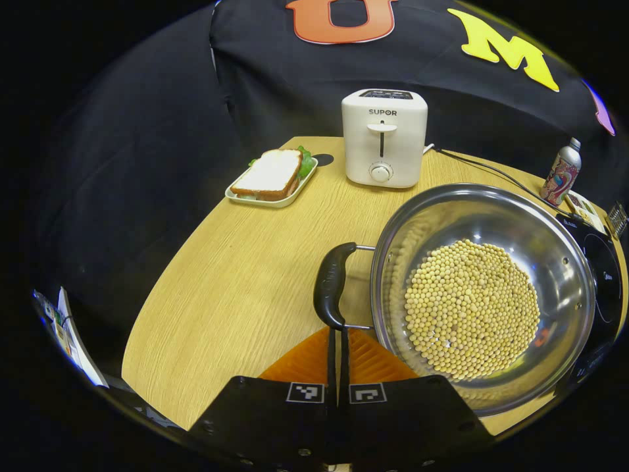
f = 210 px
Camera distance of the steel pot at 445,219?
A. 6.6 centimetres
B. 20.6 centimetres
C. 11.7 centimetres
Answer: B
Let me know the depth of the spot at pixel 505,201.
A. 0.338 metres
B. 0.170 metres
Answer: B
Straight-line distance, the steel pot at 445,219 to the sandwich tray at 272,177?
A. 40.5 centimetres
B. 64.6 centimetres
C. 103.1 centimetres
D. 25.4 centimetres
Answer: D
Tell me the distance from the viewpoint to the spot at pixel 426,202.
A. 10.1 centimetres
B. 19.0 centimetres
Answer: B
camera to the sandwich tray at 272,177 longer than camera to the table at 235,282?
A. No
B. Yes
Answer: B
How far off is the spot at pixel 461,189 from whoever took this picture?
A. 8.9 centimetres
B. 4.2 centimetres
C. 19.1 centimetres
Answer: C
